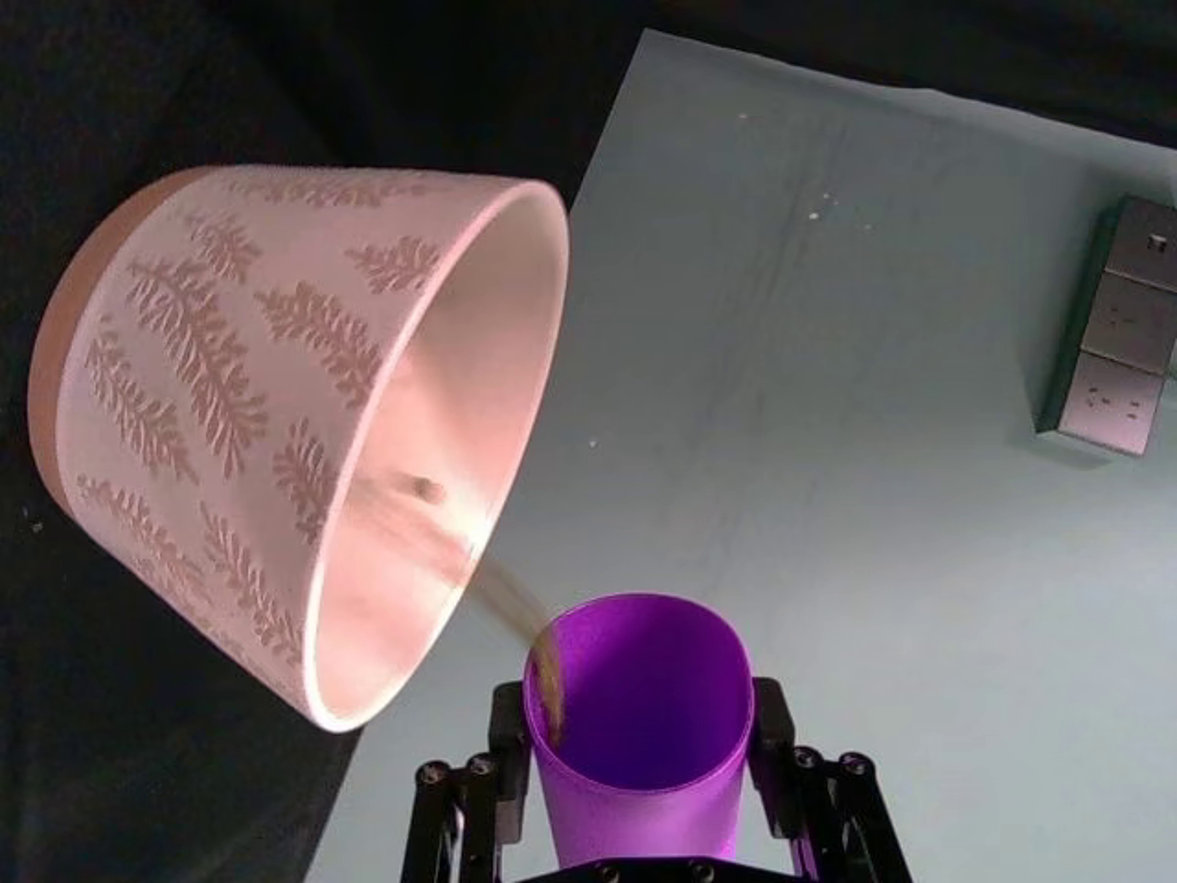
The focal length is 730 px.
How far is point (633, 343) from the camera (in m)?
0.777
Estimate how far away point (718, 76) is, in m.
0.809
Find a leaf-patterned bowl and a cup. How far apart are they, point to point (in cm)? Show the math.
Leaf-patterned bowl: pixel (297, 407), depth ≈ 11.5 cm
Cup: pixel (642, 738), depth ≈ 17.5 cm
Offset across the image ≈ 9.8 cm
Depth offset = 17.5 - 11.5 = 6.0 cm
Total distance = √(offset across the image² + depth offset²) = √(9.8² + 6.0²) = 11.5 cm
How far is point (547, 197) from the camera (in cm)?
16.1
